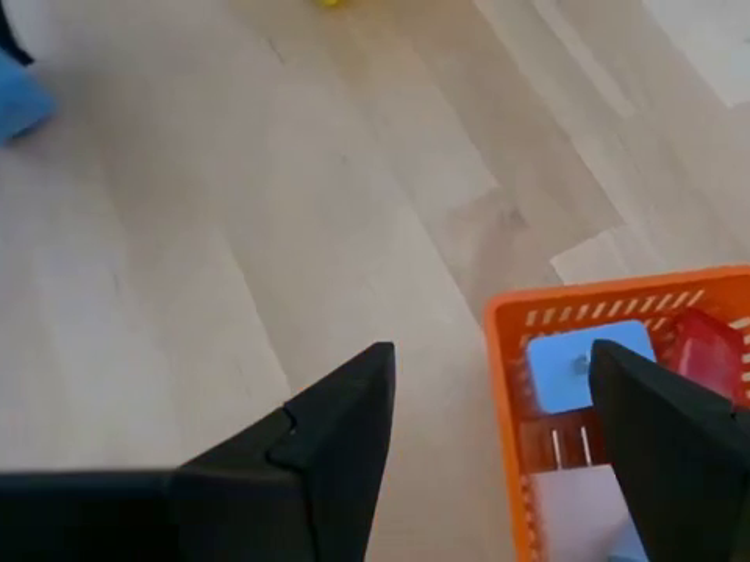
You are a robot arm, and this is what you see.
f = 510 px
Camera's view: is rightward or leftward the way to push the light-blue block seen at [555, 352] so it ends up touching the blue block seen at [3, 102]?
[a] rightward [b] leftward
b
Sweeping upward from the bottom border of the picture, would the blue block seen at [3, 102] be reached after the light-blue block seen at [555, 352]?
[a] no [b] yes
b
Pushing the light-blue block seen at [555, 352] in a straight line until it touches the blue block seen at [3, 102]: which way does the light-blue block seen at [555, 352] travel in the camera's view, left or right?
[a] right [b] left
b
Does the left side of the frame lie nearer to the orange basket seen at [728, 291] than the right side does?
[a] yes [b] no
b
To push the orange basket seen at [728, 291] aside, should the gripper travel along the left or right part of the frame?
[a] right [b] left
a
